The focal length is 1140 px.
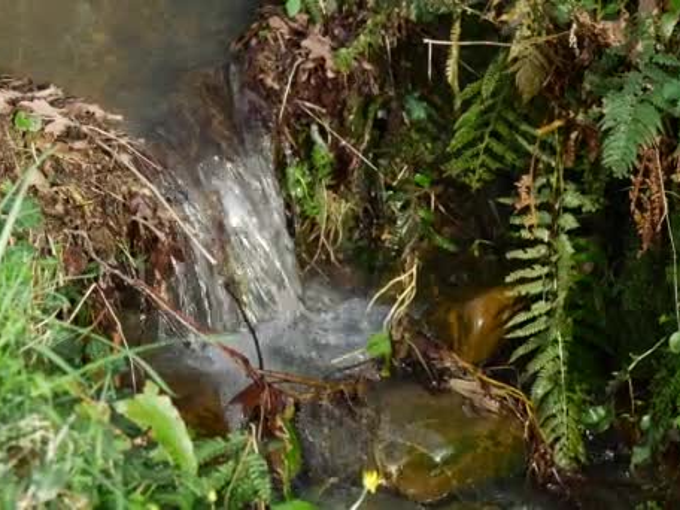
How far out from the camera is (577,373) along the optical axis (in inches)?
168

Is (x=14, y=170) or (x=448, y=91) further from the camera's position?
(x=448, y=91)

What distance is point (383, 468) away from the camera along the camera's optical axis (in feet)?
13.5

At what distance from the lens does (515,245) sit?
4.72m

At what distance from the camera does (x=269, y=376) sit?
157 inches

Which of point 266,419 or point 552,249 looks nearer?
point 266,419

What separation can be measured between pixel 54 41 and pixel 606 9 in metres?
2.45

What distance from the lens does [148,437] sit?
102 inches

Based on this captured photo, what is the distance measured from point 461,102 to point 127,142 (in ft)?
4.39

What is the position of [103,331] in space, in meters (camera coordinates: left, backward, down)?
(0.80, -3.85, 0.26)

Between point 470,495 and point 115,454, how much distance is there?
2.19 meters

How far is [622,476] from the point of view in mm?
4243

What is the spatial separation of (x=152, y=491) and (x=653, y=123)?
2161mm

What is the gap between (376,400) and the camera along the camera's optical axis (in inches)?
169

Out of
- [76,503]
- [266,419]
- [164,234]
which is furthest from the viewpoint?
[164,234]

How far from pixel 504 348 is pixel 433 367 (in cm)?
34

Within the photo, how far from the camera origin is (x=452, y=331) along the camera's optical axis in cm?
458

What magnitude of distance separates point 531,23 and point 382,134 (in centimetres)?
91

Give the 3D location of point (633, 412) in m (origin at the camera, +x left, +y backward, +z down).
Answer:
(-1.08, -4.24, 0.58)

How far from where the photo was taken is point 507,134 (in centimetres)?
448

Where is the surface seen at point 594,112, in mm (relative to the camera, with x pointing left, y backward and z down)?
(-887, -4026, -497)

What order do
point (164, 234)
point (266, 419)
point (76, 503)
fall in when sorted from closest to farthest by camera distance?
point (76, 503) < point (266, 419) < point (164, 234)
